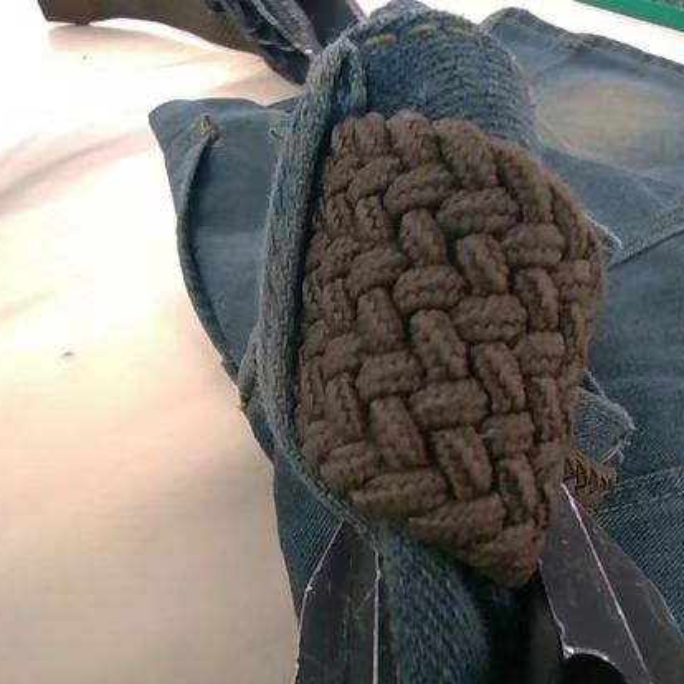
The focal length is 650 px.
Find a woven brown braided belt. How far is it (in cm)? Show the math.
Position in the image: (453, 263)
Opposite edges: (401, 528), (482, 132)
Apparent size = sqrt((482 - 401)**2 + (528 - 132)**2) = 404 px
Real size ~ 4.2 cm
Distance = focal length * real size / apparent size = 650 * 4.2 / 404 = 6.8 cm
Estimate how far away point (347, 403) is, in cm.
6.6
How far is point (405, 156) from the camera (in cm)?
7.0
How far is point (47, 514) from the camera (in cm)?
17.8
